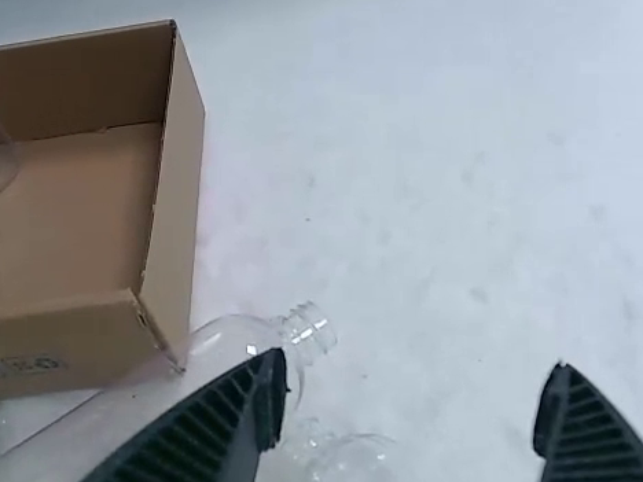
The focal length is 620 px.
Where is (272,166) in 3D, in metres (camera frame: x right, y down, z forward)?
(-0.023, -0.034, 0.289)

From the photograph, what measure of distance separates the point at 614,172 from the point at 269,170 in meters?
0.147

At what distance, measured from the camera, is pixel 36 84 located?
29.3 centimetres

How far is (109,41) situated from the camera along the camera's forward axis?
0.916 ft

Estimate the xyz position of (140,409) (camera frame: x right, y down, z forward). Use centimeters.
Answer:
(-6.6, 6.2, 22.4)

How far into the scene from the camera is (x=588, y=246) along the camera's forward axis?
0.244 meters

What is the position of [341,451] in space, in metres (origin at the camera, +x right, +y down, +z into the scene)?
(0.007, 0.070, 0.205)

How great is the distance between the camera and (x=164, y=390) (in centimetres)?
22.7

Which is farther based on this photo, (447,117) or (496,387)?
(447,117)

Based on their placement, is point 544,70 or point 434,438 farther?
point 544,70

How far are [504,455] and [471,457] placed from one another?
1.0cm

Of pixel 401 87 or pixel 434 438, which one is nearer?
pixel 434 438

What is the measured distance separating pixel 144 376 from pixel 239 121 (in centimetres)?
14.0

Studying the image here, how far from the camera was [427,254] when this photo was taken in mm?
249

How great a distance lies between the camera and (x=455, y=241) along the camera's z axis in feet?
0.826

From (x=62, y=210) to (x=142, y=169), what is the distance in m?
0.041

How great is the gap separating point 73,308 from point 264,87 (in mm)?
173

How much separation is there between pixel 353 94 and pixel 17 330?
0.626 feet

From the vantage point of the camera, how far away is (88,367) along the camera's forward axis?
8.72 inches

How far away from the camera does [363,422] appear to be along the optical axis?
210 mm

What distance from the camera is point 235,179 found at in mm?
287
